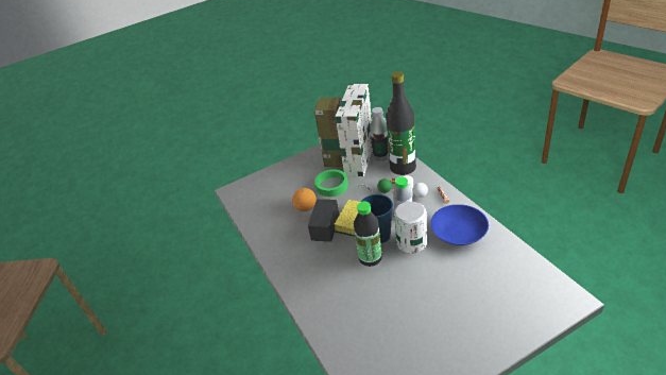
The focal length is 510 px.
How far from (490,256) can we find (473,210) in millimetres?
135

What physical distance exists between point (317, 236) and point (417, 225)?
0.269 metres

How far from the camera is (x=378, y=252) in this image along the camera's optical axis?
1208 mm

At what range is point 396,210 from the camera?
1.200m

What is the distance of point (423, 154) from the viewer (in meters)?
2.843

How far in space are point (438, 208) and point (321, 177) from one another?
0.350 m

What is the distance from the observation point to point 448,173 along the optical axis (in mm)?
2692

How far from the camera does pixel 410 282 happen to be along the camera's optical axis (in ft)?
3.855

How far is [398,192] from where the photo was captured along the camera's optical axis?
1.275m

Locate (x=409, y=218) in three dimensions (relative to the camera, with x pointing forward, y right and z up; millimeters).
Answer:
(1176, 176, -71)

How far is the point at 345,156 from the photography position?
4.738 ft

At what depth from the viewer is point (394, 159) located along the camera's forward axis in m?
1.441

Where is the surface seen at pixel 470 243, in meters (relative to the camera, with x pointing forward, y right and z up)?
(1.204, 0.322, -0.132)

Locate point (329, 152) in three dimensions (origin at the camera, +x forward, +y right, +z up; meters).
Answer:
(1.505, -0.008, 0.104)

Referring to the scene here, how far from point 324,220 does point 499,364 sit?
0.522m

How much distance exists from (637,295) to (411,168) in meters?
1.193

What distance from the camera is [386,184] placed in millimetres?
1391

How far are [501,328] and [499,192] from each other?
1.574 meters
